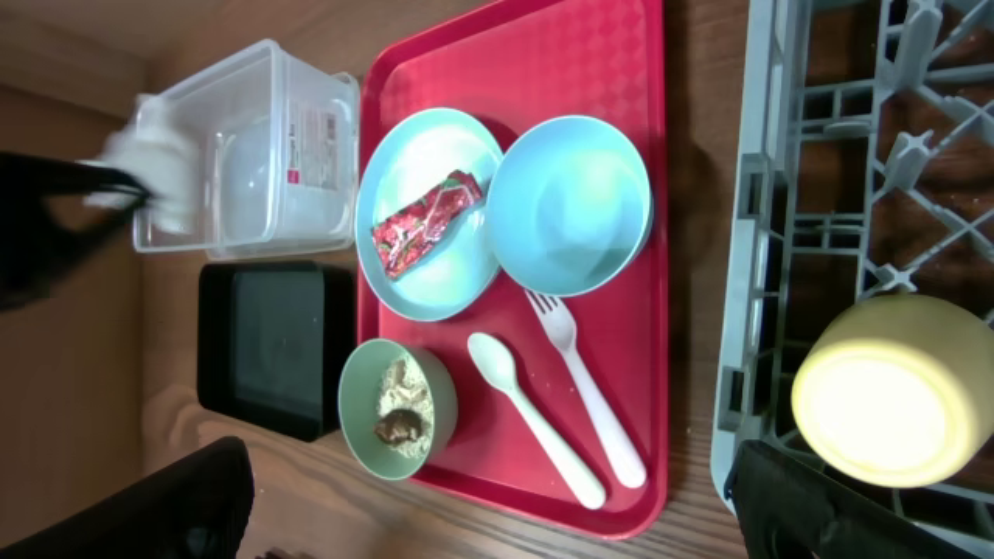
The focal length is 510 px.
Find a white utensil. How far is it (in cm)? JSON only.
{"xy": [491, 356], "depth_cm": 40.5}
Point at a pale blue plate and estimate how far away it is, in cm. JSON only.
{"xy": [440, 142], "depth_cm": 44.9}
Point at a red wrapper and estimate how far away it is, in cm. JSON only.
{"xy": [409, 233], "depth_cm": 46.0}
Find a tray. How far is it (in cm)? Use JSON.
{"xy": [525, 62], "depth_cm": 40.6}
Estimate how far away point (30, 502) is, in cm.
72.6
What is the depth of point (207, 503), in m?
0.080
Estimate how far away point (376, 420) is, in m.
0.468
